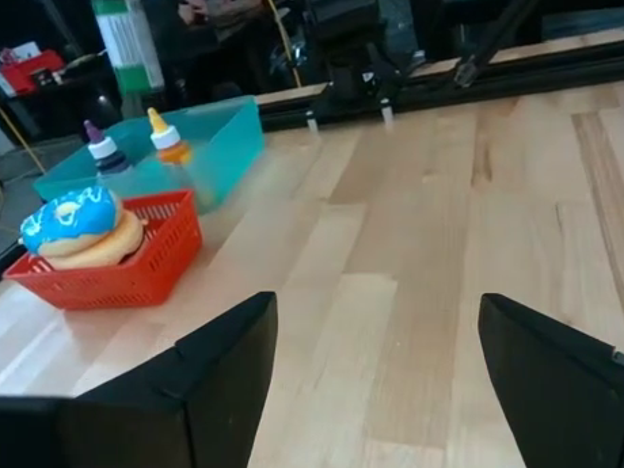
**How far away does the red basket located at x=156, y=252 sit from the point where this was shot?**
383 millimetres.

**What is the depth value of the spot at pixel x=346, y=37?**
547 millimetres.

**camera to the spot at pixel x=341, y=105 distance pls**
596 millimetres.

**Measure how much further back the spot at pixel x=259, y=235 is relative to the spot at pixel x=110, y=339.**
60 millimetres.

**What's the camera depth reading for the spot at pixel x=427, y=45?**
845 millimetres.

